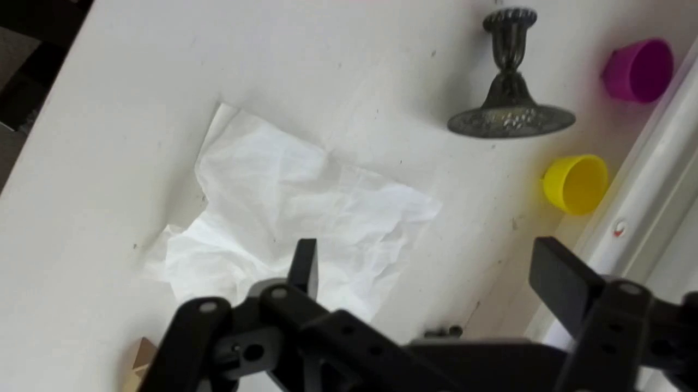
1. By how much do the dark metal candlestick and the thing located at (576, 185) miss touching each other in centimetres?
5.1
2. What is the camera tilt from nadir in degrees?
24
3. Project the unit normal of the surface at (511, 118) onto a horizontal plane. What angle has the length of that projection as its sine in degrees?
49
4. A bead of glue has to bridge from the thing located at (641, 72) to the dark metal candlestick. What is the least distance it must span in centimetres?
8.9
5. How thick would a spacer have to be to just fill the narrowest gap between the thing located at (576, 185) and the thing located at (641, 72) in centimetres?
6.2
